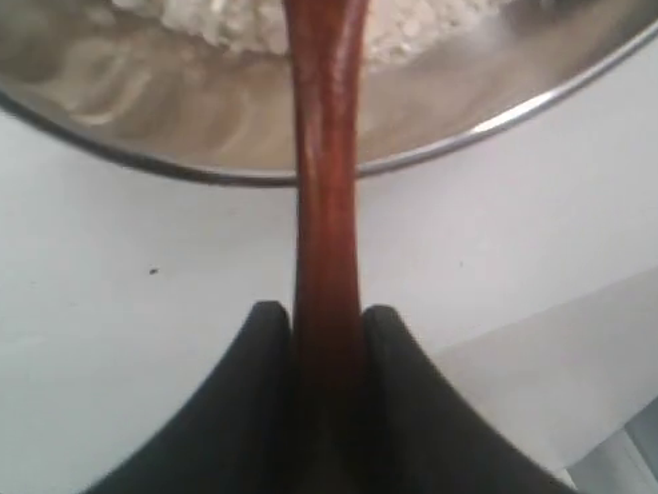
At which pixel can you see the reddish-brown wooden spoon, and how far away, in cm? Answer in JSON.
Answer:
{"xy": [326, 158], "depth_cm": 10.0}

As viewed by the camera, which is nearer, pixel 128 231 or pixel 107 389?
pixel 128 231

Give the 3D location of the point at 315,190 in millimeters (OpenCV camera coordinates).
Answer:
(-2, -9, 101)

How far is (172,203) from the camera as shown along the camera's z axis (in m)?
0.218

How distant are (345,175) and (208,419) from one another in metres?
0.041

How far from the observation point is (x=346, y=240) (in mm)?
103

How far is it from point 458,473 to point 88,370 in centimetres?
24.4

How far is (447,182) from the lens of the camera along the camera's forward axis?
280 millimetres

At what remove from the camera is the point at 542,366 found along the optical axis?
22.55 inches

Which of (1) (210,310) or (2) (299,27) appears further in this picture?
(1) (210,310)

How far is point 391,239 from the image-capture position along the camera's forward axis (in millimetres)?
300

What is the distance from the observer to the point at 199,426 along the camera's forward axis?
0.081 m

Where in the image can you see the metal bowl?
(539, 98)

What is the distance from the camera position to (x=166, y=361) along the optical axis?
30.4 centimetres

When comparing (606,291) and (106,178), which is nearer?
(106,178)

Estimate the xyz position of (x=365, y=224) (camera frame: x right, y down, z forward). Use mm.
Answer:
(15, -10, 282)

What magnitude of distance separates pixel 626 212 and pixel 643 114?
0.318 ft

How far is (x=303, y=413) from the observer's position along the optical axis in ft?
0.338
